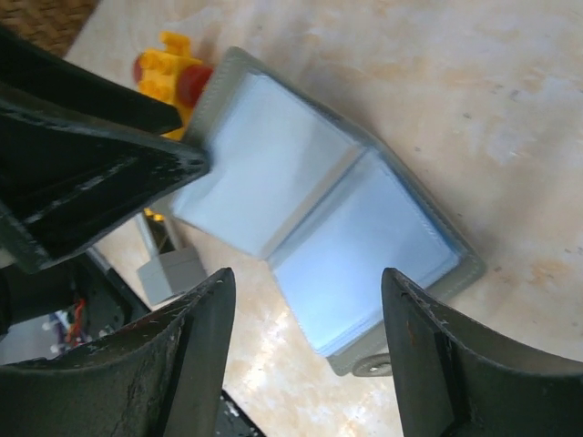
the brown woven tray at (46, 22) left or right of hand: left
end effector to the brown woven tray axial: 0.23 m
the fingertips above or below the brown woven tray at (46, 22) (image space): below
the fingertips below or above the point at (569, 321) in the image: above
